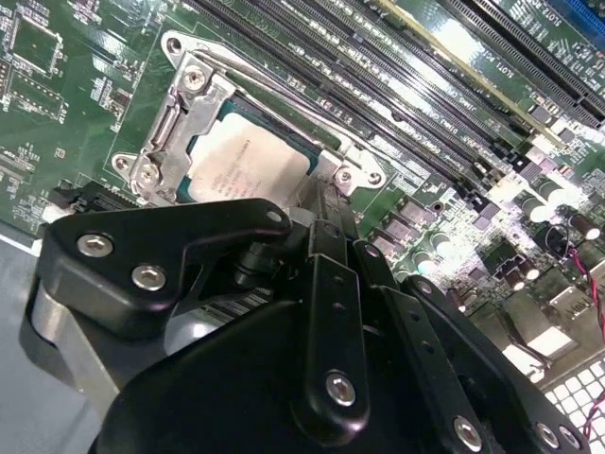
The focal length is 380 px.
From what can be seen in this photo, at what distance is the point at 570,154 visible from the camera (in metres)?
0.154

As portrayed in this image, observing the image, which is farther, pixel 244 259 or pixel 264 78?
pixel 264 78

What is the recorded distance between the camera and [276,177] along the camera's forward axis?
0.157 metres

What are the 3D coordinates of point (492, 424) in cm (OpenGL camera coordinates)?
(4.5, -4.7, -8.7)

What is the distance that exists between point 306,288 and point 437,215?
0.104 m

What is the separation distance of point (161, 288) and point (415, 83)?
120 mm

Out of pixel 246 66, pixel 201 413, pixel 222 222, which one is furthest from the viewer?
pixel 246 66

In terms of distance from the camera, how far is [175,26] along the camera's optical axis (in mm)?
137

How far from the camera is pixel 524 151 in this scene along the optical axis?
13.9cm

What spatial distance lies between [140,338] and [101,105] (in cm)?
12.1

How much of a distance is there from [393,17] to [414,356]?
114 millimetres

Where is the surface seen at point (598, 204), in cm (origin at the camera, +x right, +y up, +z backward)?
(13.3, 0.9, -16.5)

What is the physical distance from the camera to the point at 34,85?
0.493ft

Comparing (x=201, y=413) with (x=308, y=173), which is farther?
(x=308, y=173)

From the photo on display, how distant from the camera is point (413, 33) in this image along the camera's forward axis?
133mm

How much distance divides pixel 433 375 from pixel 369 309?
0.030 metres

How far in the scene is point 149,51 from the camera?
0.466 ft

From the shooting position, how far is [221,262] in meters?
0.107

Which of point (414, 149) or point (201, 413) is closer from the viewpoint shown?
point (201, 413)

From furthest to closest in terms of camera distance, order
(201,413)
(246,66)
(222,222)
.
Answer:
(246,66), (222,222), (201,413)

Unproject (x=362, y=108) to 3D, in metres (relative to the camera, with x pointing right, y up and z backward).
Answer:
(0.024, 0.046, -0.147)

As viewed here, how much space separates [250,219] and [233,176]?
0.058m

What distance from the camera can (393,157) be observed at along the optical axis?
158 millimetres
